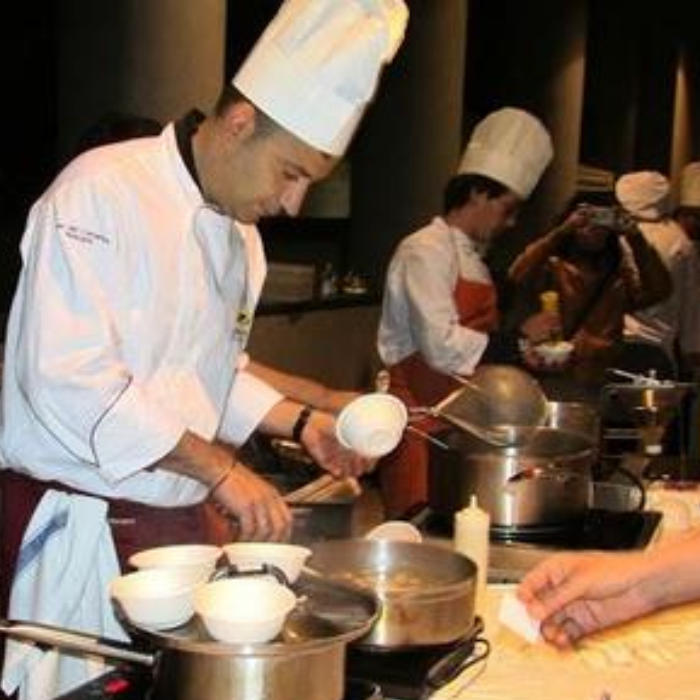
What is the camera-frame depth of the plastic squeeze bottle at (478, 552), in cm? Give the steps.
Opposite edges: (478, 503), (475, 612)
True size across the view ≈ 17.1 cm
Size in pixels = √((478 − 475)² + (612 − 503)²) = 109 px
Focal length ≈ 1140 px
Depth = focal length × true size ÷ size in pixels = 1140 × 17.1 ÷ 109 = 178.8 cm
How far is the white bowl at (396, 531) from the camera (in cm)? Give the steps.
Opposite edges: (365, 534), (423, 537)
True size across the view ≈ 9.2 cm
Size in pixels = √((423 − 365)² + (537 − 534)²) = 58 px
Depth = focal length × true size ÷ size in pixels = 1140 × 9.2 ÷ 58 = 180.8 cm
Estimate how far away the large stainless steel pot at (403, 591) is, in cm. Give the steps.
Opposite edges: (308, 565), (476, 566)
True size across the view ≈ 22.1 cm
Size in pixels = √((476 − 308)² + (566 − 565)²) = 168 px
Depth = focal length × true size ÷ size in pixels = 1140 × 22.1 ÷ 168 = 150.0 cm
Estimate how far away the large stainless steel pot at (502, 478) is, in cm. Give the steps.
Opposite edges: (429, 476), (593, 480)
True size across the view ≈ 28.9 cm
Size in pixels = √((593 − 429)² + (480 − 476)²) = 164 px
Depth = focal length × true size ÷ size in pixels = 1140 × 28.9 ÷ 164 = 200.9 cm
